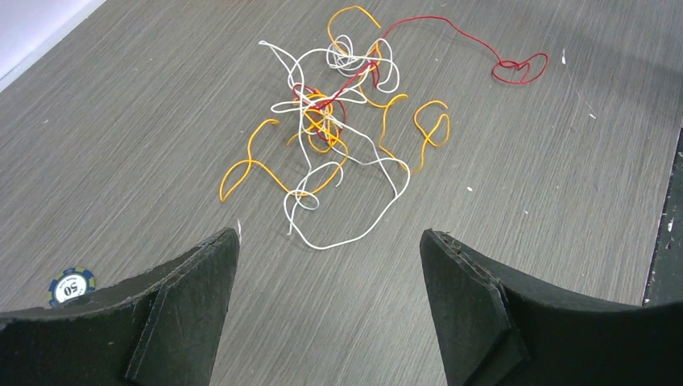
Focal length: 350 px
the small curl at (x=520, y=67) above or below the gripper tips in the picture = Above
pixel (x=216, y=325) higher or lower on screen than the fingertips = Lower
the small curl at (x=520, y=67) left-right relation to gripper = Right
